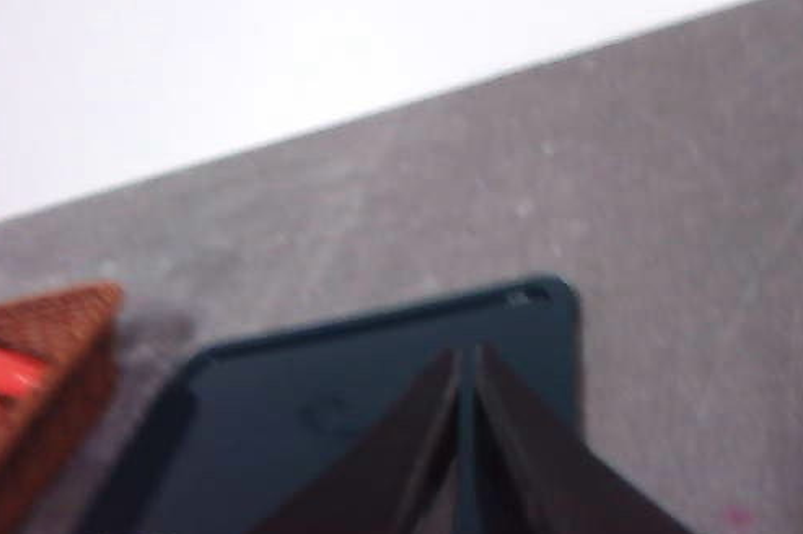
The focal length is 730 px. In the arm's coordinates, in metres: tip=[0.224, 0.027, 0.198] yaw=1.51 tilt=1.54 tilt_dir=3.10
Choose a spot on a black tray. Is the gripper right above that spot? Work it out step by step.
Black tray: at (256, 415)
Spot straight below the gripper: below the image
Error right in the image ≈ -0.186 m
Error up in the image ≈ 0.230 m
Image right, in the arm's axes = (cos(yaw), sin(yaw)) = (cos(1.51), sin(1.51)) = (0.061, 0.998)
Image up, in the arm's axes = (-sin(yaw), cos(yaw)) = (-0.998, 0.061)
Move = error right * image right + error up * image up = -0.186 * (0.061, 0.998) + 0.230 * (-0.998, 0.061) = (-0.241, -0.172) m
Goal = tip + move = (0.224, 0.027) + (-0.241, -0.172) = (-0.017, -0.145) m
Distance to move = sqrt((-0.241)^2 + (-0.172)^2) = 0.296 m
Lined up (within 0.02 m)? 0.296 >= 0.02, so no
